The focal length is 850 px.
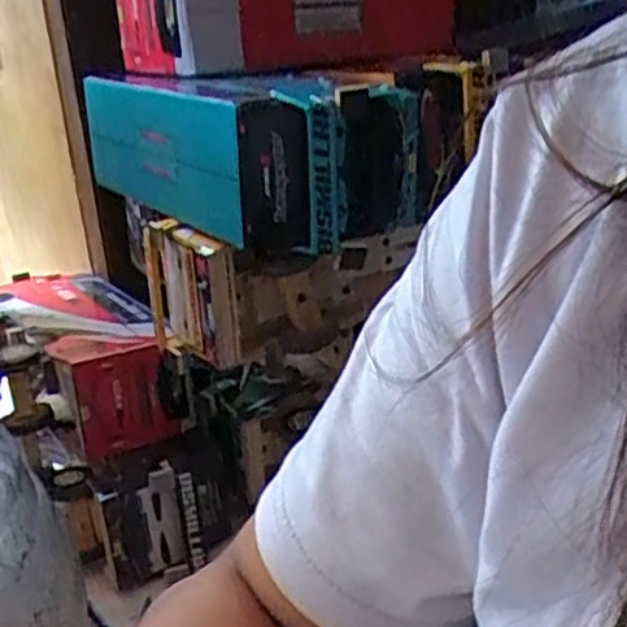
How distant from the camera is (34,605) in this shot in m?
0.391

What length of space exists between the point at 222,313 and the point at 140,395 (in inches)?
7.97

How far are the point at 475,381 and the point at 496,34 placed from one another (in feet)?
4.065

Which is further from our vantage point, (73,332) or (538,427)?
(73,332)

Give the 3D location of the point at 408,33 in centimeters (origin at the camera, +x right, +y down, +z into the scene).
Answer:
(10.3, -30.6, 94.6)

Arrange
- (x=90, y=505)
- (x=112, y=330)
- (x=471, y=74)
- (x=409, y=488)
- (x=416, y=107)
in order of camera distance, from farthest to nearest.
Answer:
1. (x=112, y=330)
2. (x=90, y=505)
3. (x=471, y=74)
4. (x=416, y=107)
5. (x=409, y=488)

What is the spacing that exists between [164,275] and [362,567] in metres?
0.508

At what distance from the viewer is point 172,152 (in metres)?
0.727

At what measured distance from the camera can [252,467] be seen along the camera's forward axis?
886 millimetres

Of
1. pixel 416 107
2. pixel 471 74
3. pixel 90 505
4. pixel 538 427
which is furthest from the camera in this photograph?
pixel 90 505

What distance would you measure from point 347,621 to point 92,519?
597 millimetres

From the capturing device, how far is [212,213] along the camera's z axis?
714 millimetres

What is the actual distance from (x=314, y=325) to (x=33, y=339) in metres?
0.345

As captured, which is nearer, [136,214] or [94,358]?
[94,358]

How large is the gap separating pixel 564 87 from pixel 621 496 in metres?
0.113

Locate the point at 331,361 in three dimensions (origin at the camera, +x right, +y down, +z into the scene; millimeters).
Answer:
(20, 52, 922)

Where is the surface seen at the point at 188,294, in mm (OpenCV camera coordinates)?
(-107, -17, 733)

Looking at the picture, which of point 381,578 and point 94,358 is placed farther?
point 94,358

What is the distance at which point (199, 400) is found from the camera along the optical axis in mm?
912

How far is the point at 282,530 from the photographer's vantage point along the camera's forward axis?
309 millimetres

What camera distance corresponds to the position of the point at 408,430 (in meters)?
0.272

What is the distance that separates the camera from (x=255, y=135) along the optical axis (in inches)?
24.30

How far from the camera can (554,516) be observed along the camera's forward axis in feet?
0.755
